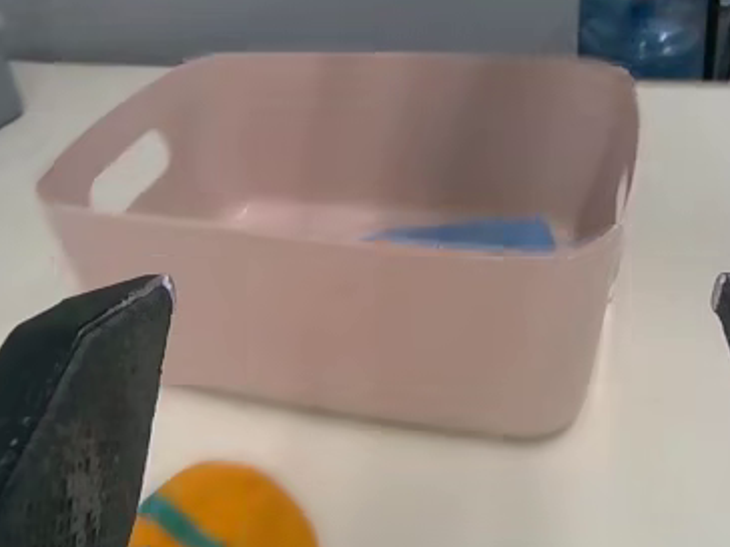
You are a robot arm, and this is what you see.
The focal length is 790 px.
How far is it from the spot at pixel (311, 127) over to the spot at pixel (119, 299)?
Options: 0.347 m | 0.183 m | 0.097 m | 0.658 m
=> 0.347 m
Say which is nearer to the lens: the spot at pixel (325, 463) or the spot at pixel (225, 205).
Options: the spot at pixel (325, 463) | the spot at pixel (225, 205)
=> the spot at pixel (325, 463)
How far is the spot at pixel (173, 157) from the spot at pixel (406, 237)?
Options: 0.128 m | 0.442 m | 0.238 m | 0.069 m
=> 0.128 m
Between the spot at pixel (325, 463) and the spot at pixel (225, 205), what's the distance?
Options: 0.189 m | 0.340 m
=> 0.189 m
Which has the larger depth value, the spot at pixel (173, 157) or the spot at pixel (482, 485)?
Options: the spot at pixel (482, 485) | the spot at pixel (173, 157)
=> the spot at pixel (173, 157)
